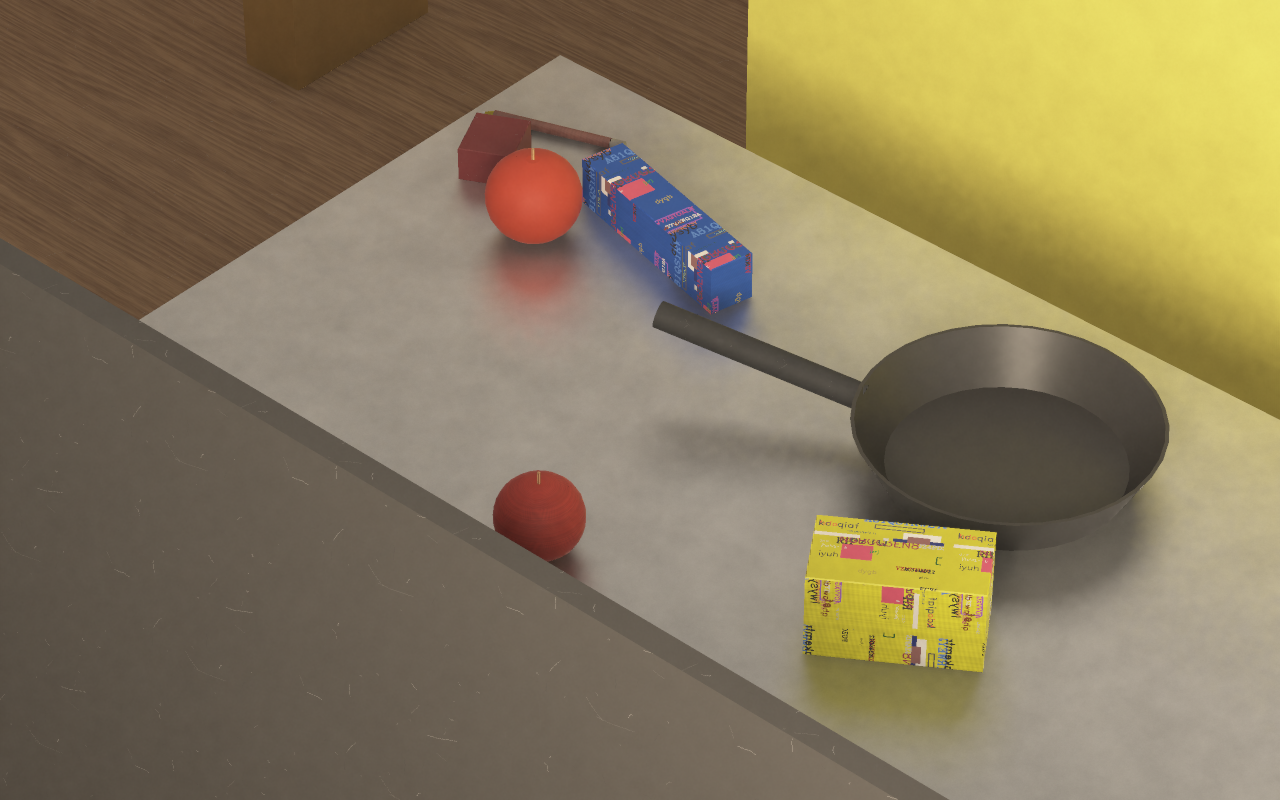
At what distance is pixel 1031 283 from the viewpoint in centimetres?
377.6

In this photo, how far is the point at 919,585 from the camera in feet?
9.816

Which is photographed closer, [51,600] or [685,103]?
[51,600]

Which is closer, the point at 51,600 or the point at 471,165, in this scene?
the point at 51,600

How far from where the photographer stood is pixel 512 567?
2.650 m

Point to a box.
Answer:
(667,228)

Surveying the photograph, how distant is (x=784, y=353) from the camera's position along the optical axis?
127.03 inches

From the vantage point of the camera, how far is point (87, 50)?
4815 millimetres

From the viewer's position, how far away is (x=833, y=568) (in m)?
3.006

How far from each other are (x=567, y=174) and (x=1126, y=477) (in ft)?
1.737

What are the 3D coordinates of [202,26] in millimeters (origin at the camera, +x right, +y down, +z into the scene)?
(-503, -429, 4853)

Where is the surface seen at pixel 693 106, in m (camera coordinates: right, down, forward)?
(0.060, -0.328, 4.728)

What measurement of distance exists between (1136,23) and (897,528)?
67.8cm

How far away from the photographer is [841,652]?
3.038m

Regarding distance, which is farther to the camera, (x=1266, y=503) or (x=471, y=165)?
(x=471, y=165)

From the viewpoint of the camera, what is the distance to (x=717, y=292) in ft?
10.977

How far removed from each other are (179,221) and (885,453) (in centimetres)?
152.7

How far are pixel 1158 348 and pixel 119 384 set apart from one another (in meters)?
1.165

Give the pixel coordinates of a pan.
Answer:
(984, 424)
